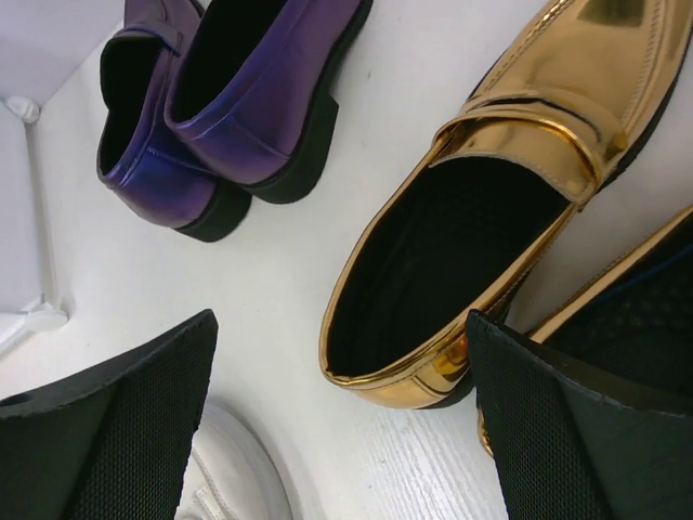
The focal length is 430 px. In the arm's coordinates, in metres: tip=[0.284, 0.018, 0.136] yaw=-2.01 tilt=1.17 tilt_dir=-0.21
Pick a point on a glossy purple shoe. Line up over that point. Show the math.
Glossy purple shoe: at (251, 105)
Where the gripper would land: (441, 340)
Error right in the image ≈ -0.085 m
Error up in the image ≈ 0.140 m
Image right, in the arm's axes = (cos(yaw), sin(yaw)) = (cos(-2.01), sin(-2.01)) = (-0.425, -0.905)
Image up, in the arm's axes = (-sin(yaw), cos(yaw)) = (0.905, -0.425)
Move = error right × image right + error up × image up = -0.085 × (-0.425, -0.905) + 0.140 × (0.905, -0.425) = (0.163, 0.017) m
Target = tip + move = (0.284, 0.018) + (0.163, 0.017) = (0.447, 0.035) m
Length of the move = √(0.163² + 0.017²) = 0.164 m
Lined up before the move (within 0.02 m)? 0.164 ≥ 0.02, so no
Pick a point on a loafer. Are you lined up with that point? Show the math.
Loafer: at (569, 105)
Where the gripper would land: (441, 340)
Error right in the image ≈ 0.083 m
Error up in the image ≈ 0.093 m
Image right, in the arm's axes = (cos(yaw), sin(yaw)) = (cos(-2.01), sin(-2.01)) = (-0.425, -0.905)
Image up, in the arm's axes = (-sin(yaw), cos(yaw)) = (0.905, -0.425)
Move = error right × image right + error up × image up = 0.083 × (-0.425, -0.905) + 0.093 × (0.905, -0.425) = (0.049, -0.115) m
Target = tip + move = (0.284, 0.018) + (0.049, -0.115) = (0.333, -0.097) m
Length of the move = √(0.049² + (-0.115)²) = 0.125 m
Lined up (within 0.02 m)? 0.125 ≥ 0.02, so no
